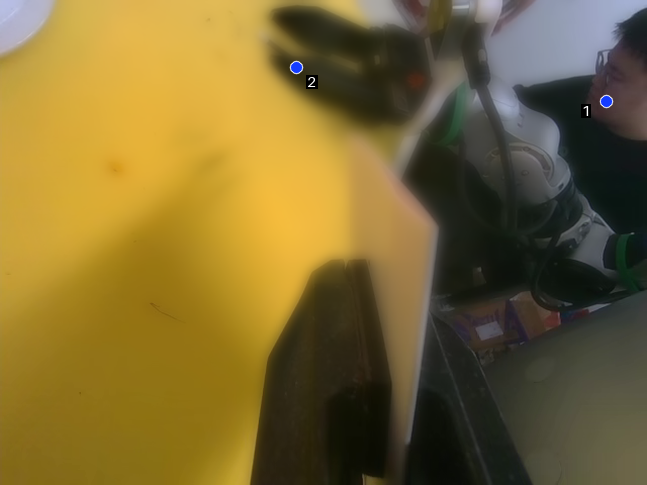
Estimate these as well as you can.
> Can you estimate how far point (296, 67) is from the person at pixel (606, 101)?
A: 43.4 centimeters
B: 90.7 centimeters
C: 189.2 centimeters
B
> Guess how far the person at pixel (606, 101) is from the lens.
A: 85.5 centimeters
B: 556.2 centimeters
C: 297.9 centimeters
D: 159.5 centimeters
A
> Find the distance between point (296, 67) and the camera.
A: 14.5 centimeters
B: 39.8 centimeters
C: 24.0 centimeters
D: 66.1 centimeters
C
